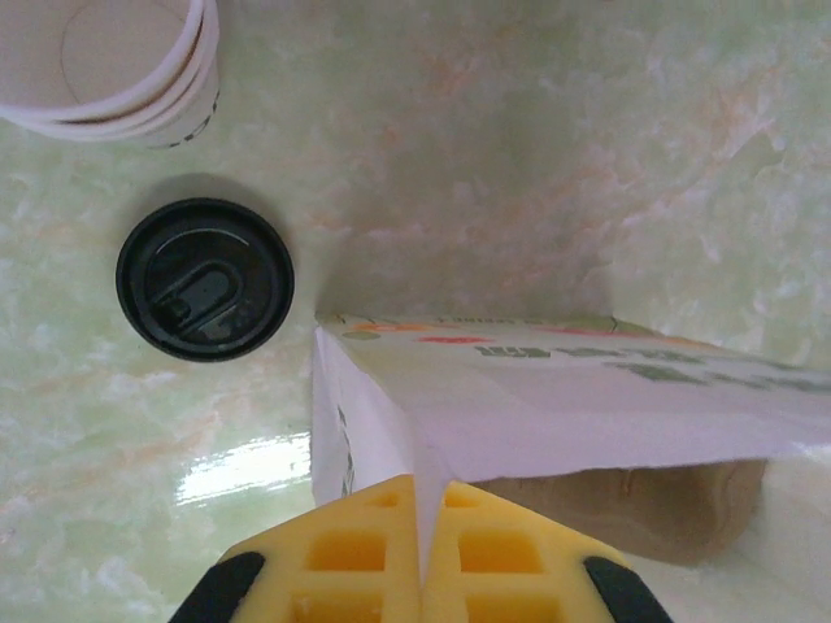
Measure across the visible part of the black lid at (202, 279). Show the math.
Actual size ~ 8.7 cm
Edge pixels: (117, 279), (292, 279)
Size in the image = 292 - 117 = 175 px
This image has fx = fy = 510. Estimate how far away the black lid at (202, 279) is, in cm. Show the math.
Depth = focal length * actual size / size in the image = 510 * 8.7 / 175 = 25.4 cm
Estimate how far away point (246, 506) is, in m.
0.32
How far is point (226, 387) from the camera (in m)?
0.30
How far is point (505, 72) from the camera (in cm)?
31.4
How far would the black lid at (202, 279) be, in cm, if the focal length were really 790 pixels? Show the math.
Depth = focal length * actual size / size in the image = 790 * 8.7 / 175 = 39.3 cm
